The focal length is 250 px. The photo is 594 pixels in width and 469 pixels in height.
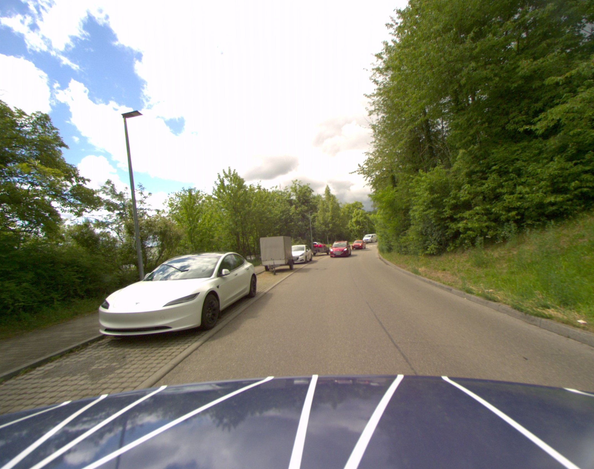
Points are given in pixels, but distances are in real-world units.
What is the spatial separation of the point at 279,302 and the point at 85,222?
25.6 feet

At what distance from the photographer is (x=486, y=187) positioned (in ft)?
28.6

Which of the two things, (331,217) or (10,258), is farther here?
(331,217)

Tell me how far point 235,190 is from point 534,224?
17944 mm

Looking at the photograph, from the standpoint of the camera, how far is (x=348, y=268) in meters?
16.1

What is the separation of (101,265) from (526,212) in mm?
13592

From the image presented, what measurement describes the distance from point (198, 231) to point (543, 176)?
47.8 feet

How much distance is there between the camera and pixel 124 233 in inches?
389

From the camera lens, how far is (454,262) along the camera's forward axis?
9.38 m

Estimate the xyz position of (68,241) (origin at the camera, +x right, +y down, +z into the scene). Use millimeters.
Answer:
(-7948, 281, 9485)

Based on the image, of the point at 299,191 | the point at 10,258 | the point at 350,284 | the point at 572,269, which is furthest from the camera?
the point at 299,191

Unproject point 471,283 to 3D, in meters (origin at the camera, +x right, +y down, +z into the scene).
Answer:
(5.13, 1.44, 6.95)

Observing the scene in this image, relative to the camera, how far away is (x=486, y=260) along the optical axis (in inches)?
306

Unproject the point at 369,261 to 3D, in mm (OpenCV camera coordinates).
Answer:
(5870, 2226, 19838)

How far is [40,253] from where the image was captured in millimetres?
6802

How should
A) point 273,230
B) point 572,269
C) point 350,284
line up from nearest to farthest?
point 572,269
point 350,284
point 273,230

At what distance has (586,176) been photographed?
23.9 feet

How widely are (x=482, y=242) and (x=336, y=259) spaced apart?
53.9 ft

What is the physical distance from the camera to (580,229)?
592 cm

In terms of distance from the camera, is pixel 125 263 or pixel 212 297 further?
pixel 125 263

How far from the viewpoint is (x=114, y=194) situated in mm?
12346

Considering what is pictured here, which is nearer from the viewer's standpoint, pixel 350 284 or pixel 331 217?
pixel 350 284

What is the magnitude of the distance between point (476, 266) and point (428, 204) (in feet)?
13.5
